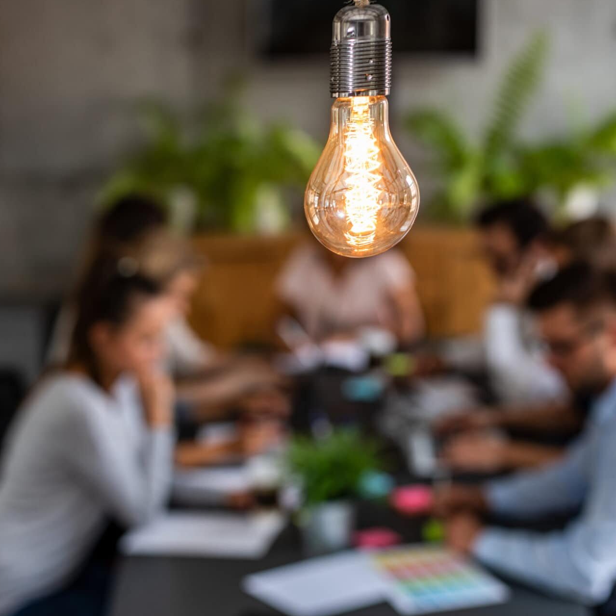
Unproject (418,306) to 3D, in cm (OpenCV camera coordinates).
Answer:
(68, -1, 601)

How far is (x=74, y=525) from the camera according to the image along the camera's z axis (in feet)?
8.95

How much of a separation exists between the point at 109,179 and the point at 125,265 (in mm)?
3259

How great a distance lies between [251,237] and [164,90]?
1.33 m

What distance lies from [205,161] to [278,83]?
0.93 m

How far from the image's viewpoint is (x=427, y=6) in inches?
236

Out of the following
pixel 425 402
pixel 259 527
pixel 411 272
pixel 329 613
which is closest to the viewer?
pixel 329 613

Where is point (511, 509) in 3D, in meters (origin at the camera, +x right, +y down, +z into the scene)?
(0.56, 0.55, 2.68)

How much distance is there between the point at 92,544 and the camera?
9.40 feet

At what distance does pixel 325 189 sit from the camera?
1.20m

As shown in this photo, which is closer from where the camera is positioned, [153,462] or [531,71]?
[153,462]

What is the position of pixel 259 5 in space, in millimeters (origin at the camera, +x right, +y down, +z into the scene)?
(-304, -1886, 6156)

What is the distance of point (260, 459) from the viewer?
3035mm

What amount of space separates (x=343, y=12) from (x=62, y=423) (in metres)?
1.77

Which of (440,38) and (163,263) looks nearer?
(163,263)

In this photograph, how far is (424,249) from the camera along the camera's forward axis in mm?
5891

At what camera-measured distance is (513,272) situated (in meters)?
4.18

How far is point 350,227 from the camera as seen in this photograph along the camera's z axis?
3.91 ft

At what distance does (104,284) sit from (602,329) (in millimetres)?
1361

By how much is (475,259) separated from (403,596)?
395 cm

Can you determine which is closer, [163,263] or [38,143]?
[163,263]

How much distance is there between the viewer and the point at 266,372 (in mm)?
4031

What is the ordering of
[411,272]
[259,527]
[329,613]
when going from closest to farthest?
[329,613]
[259,527]
[411,272]
